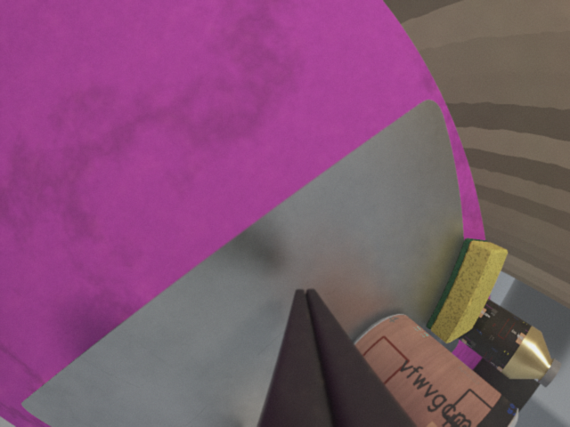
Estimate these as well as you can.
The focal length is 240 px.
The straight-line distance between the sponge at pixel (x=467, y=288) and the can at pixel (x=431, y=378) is 100 mm.
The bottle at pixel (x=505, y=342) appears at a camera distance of 143 mm.
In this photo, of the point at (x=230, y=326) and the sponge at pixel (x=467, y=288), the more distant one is the sponge at pixel (x=467, y=288).
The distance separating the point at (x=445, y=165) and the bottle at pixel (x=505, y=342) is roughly 204 mm.
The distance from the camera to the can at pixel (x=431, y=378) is 91 mm.
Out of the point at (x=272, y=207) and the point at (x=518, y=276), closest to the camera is the point at (x=272, y=207).
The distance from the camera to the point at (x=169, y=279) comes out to 91 mm.
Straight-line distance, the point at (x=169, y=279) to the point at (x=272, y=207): 54 mm.
